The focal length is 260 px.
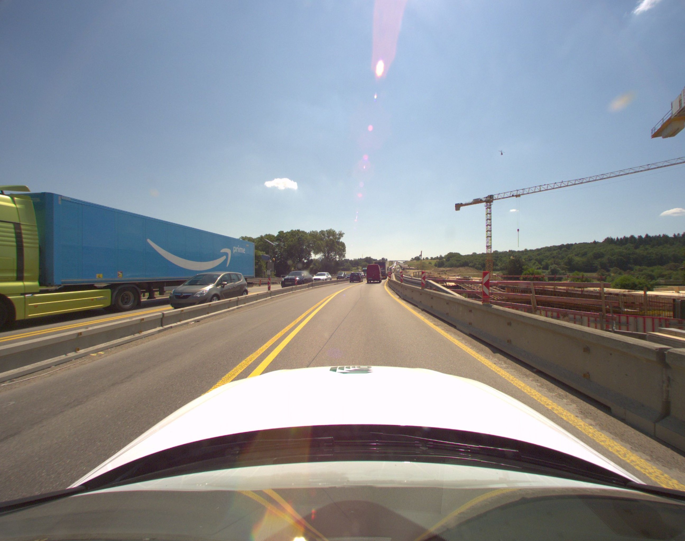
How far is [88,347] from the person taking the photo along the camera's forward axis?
487cm

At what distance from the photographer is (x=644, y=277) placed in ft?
198

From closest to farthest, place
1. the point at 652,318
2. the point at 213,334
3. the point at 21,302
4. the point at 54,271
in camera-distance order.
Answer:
the point at 213,334 → the point at 21,302 → the point at 54,271 → the point at 652,318

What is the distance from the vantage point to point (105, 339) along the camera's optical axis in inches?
205

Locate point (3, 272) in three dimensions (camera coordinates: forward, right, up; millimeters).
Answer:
(6880, -9242, -87)

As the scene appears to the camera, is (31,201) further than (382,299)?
No

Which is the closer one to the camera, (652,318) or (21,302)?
(21,302)

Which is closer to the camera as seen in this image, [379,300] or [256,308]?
[256,308]

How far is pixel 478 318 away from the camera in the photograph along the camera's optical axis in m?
5.72

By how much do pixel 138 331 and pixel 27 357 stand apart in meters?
1.85

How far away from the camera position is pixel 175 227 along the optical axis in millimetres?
12962

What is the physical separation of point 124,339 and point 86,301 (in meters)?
5.45

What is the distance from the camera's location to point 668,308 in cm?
1779

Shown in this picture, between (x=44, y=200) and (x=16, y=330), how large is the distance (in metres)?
4.16

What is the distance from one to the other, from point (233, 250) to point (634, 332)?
19993 mm

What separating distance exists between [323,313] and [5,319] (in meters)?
8.62

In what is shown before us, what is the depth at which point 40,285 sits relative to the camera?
7.65m

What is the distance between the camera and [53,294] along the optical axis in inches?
313

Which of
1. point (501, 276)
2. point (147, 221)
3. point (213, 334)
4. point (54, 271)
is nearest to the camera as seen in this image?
point (213, 334)

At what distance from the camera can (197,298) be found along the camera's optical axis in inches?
409

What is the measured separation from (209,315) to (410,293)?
8.69 m

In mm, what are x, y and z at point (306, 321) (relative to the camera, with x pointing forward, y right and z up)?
(7871, -1242, -1590)

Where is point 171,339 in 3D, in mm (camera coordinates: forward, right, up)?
(5976, -4101, -1616)
